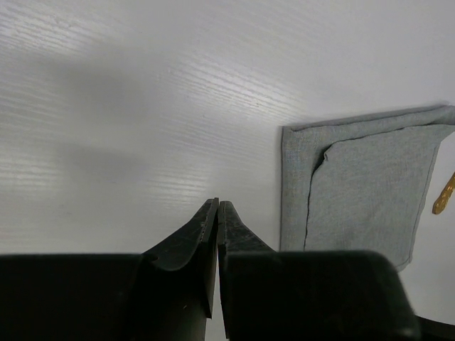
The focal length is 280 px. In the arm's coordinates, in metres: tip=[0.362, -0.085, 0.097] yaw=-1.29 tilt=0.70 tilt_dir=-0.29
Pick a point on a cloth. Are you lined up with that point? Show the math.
Cloth: at (357, 172)
Going straight down, the gripper lands at: (177, 164)
Gap right in the picture ≈ 0.205 m
Gap up in the picture ≈ -0.034 m
Picture right, in the arm's axes = (cos(yaw), sin(yaw)) = (cos(-1.29), sin(-1.29)) = (0.277, -0.961)
Picture up, in the arm's axes = (-sin(yaw), cos(yaw)) = (0.961, 0.277)
Move = gap right × picture right + gap up × picture up = 0.205 × (0.277, -0.961) + (-0.034) × (0.961, 0.277) = (0.024, -0.206) m
Target = tip + move = (0.362, -0.085) + (0.024, -0.206) = (0.386, -0.291) m
Distance to move = √(0.024² + (-0.206)²) = 0.207 m
Lined up (within 0.02 m)? 0.207 ≥ 0.02, so no
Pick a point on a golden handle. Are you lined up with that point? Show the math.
Golden handle: at (439, 205)
Going straight down, the gripper lands at: (177, 164)
Gap right in the picture ≈ 0.397 m
Gap up in the picture ≈ -0.115 m
Picture right, in the arm's axes = (cos(yaw), sin(yaw)) = (cos(-1.29), sin(-1.29)) = (0.277, -0.961)
Picture up, in the arm's axes = (-sin(yaw), cos(yaw)) = (0.961, 0.277)
Move = gap right × picture right + gap up × picture up = 0.397 × (0.277, -0.961) + (-0.115) × (0.961, 0.277) = (-0.001, -0.413) m
Target = tip + move = (0.362, -0.085) + (-0.001, -0.413) = (0.361, -0.498) m
Distance to move = √((-0.001)² + (-0.413)²) = 0.413 m
Lined up (within 0.02 m)? 0.413 ≥ 0.02, so no
